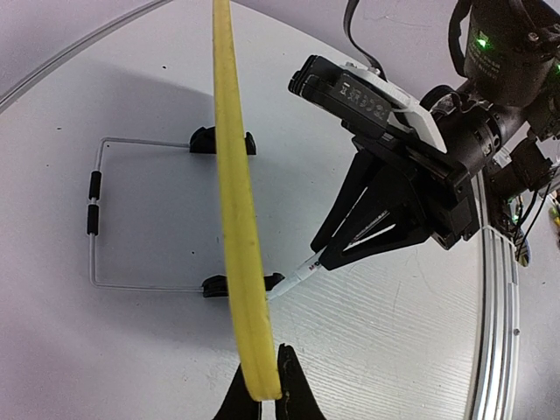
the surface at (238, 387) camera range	3 in
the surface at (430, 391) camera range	10 in
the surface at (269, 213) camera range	12 in
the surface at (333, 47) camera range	23 in
